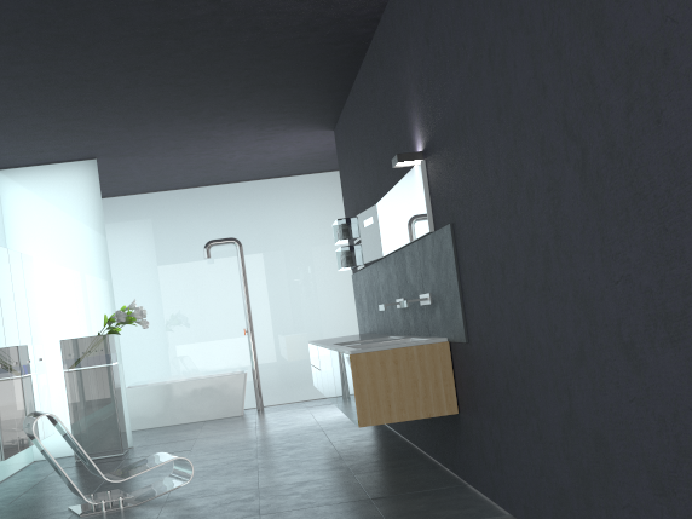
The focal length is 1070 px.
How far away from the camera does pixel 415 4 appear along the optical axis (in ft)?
24.7

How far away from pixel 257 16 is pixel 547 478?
4692mm

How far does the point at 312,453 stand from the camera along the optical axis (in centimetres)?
1081

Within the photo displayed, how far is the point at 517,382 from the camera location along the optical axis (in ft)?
19.4

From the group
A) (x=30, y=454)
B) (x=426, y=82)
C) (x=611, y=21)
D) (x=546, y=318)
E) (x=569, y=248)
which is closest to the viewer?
(x=611, y=21)

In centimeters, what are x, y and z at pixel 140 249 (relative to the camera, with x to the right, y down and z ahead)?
(-338, -16, 1779)

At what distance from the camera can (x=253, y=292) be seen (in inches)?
705

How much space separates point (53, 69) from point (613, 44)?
6.62 m

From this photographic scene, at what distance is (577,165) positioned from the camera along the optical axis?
14.5ft

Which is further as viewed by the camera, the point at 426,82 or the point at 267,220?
the point at 267,220

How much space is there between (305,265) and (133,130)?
19.7 ft

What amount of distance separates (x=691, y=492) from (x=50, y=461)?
6.52 m

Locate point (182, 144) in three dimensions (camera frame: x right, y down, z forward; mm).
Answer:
(-2102, -1471, 13867)

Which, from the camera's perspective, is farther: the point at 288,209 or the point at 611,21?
the point at 288,209

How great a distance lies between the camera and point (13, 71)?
9.33 metres

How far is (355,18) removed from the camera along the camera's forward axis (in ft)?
29.7

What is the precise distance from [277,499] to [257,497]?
0.26m

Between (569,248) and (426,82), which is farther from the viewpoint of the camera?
(426,82)

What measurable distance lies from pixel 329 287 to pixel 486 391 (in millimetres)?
11362

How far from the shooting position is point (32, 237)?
547 inches

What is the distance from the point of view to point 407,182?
28.2 feet

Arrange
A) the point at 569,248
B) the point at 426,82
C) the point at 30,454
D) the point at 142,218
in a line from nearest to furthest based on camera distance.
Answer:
the point at 569,248, the point at 426,82, the point at 30,454, the point at 142,218

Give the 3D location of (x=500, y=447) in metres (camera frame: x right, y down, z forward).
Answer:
(0.95, 1.15, 6.54)
